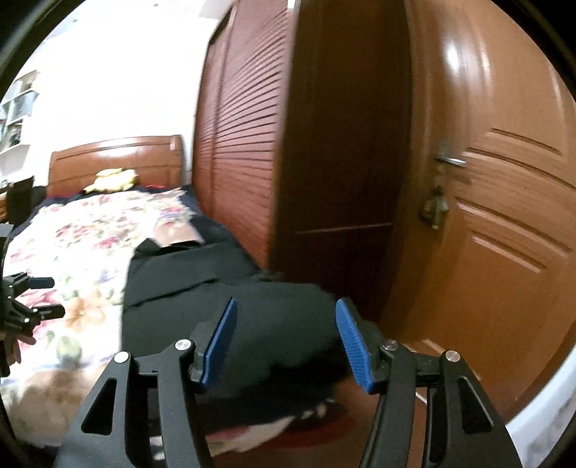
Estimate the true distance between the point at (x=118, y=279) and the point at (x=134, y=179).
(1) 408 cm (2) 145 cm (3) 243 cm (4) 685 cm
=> 2
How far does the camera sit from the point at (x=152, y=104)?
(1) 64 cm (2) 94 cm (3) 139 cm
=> 3
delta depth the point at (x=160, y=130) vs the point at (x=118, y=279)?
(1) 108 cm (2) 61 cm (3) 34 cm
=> 1
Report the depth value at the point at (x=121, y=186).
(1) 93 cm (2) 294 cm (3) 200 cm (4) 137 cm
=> 4
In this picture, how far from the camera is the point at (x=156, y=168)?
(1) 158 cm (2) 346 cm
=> 1
